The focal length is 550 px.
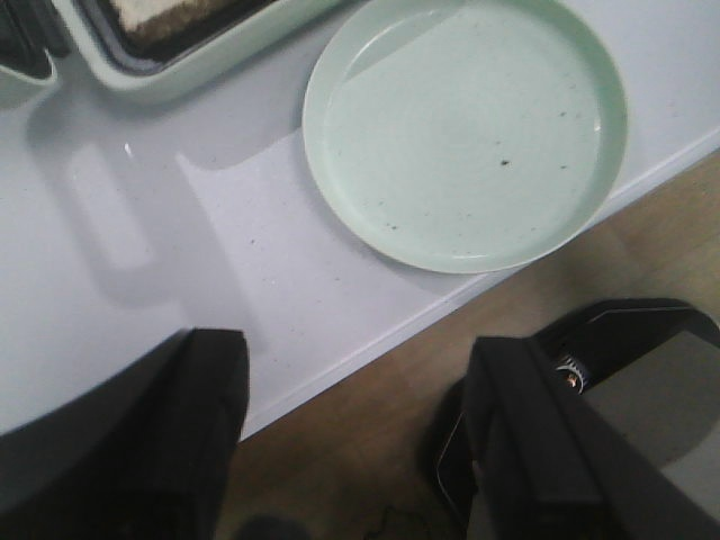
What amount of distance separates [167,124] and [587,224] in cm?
26.8

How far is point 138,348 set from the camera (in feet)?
1.12

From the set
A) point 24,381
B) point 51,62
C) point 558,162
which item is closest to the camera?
point 51,62

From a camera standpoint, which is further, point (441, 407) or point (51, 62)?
point (441, 407)

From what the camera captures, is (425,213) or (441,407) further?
(441,407)

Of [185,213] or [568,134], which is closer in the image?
[568,134]

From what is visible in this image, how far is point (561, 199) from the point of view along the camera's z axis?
0.32m

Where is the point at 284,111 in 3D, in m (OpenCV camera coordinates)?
(-0.050, -0.086, 0.357)

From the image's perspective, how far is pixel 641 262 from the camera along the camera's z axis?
1.05 metres

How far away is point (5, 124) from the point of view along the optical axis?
1.246 ft

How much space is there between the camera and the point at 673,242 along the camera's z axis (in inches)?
41.27

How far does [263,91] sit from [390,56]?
0.09m

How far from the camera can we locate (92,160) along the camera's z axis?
0.37 meters

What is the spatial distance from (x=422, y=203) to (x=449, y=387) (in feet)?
2.62

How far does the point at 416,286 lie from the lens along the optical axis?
1.076ft

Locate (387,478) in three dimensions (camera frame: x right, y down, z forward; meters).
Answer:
(0.050, 0.442, 1.049)

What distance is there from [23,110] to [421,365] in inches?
33.07

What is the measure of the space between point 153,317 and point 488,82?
0.25m

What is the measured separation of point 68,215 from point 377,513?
88.6 cm

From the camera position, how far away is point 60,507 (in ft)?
0.21

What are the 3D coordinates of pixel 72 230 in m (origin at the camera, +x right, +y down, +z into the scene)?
(-0.187, -0.010, 0.360)

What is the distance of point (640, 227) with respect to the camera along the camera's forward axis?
3.478 feet

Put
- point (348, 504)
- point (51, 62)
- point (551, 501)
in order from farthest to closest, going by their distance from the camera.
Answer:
point (348, 504) → point (51, 62) → point (551, 501)
